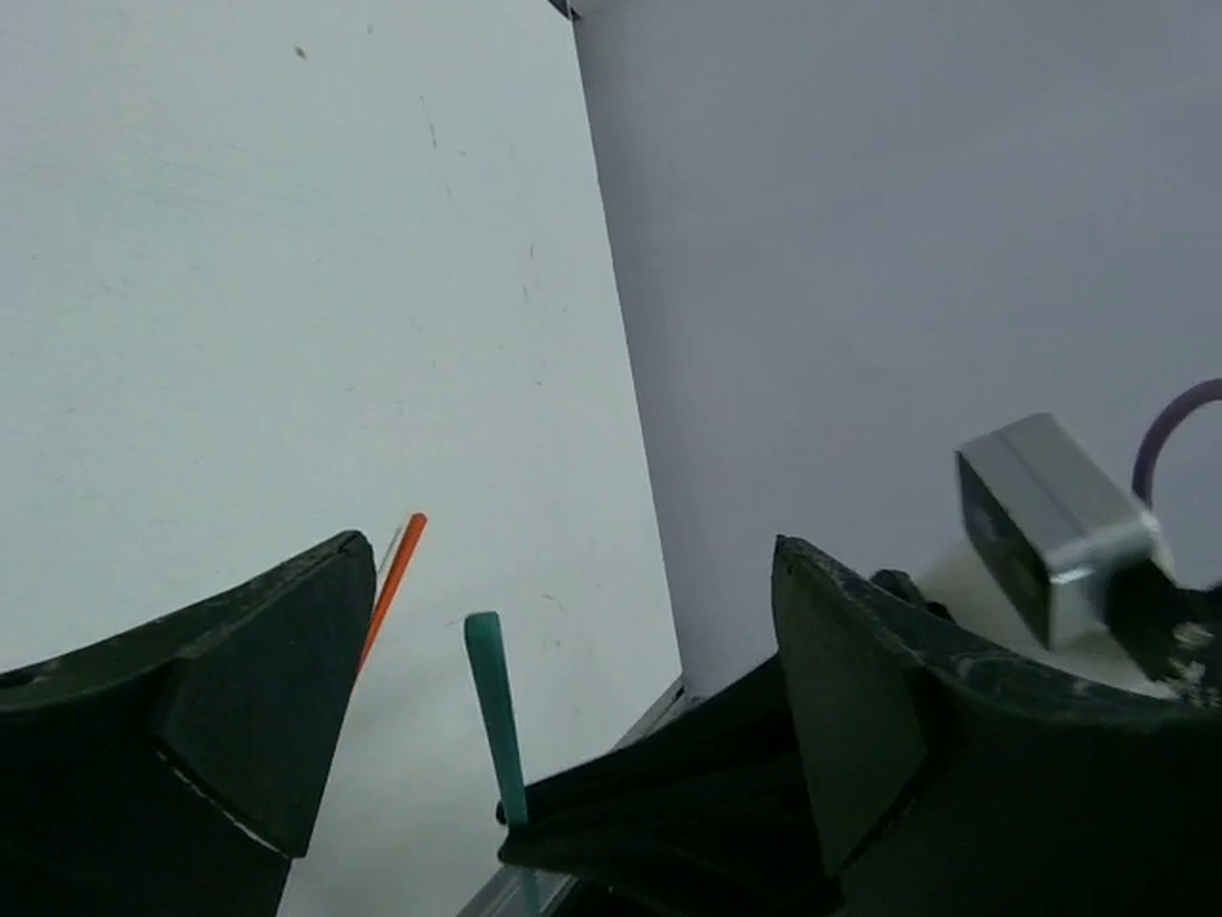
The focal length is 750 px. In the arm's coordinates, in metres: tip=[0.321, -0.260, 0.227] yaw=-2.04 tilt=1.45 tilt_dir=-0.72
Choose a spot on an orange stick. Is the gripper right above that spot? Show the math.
Orange stick: pixel (417, 520)
Spot straight below the gripper: left of the image
Gap right in the image ≈ 0.192 m
Gap up in the image ≈ 0.099 m
Image right, in the arm's axes = (cos(yaw), sin(yaw)) = (cos(-2.04), sin(-2.04)) = (-0.452, -0.892)
Image up, in the arm's axes = (-sin(yaw), cos(yaw)) = (0.892, -0.452)
Move = gap right * image right + gap up * image up = 0.192 * (-0.452, -0.892) + 0.099 * (0.892, -0.452) = (0.002, -0.216) m
Goal = tip + move = (0.321, -0.260) + (0.002, -0.216) = (0.323, -0.476) m
Length of the move = sqrt(0.002^2 + (-0.216)^2) = 0.216 m
Lined up (within 0.02 m)? 0.216 >= 0.02, so no
